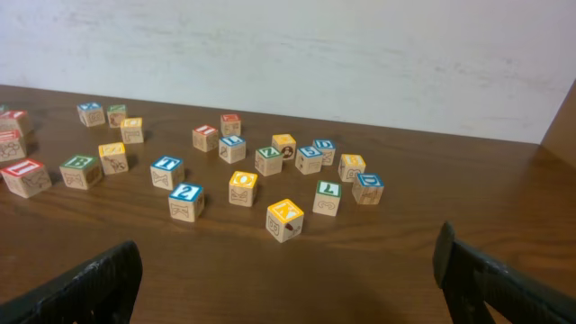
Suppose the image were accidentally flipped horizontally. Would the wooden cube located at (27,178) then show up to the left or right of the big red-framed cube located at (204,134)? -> right
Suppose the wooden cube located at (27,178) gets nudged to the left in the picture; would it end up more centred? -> no
